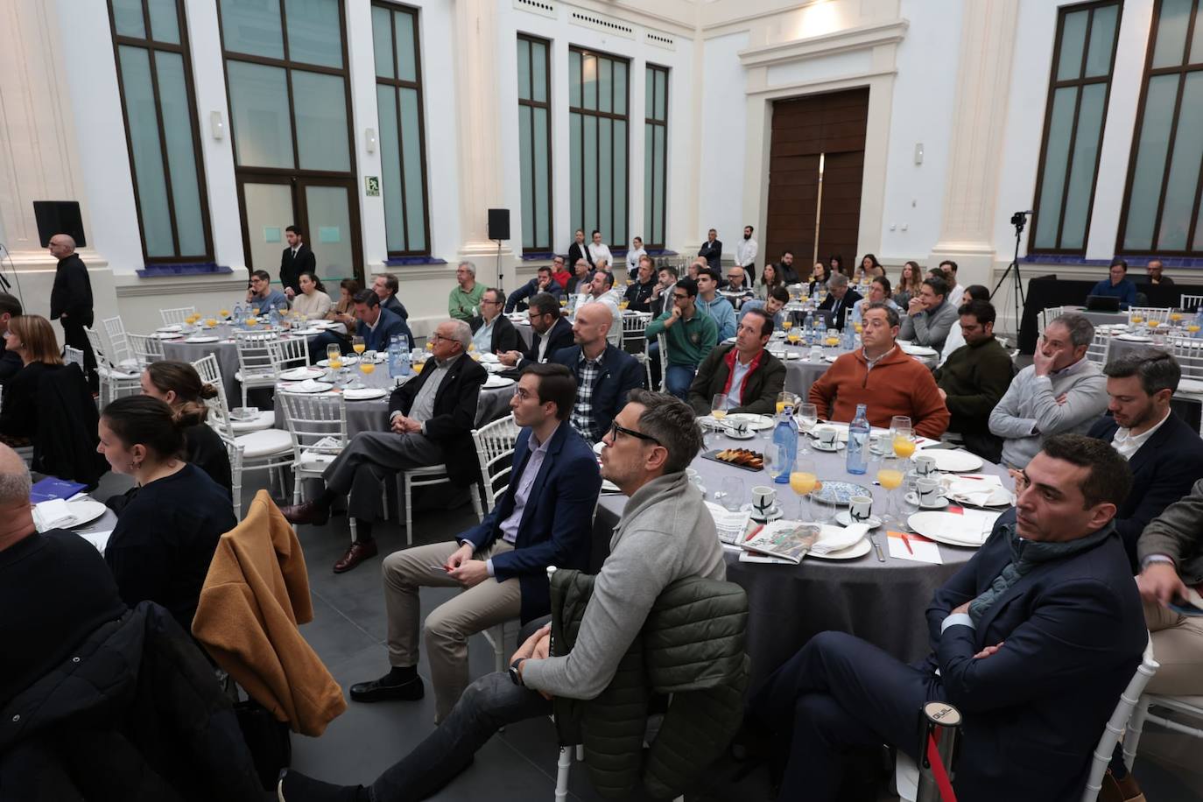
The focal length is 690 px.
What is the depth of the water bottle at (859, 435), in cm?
277.5
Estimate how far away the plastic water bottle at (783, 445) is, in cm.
271.9
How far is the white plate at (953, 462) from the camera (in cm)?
291.6
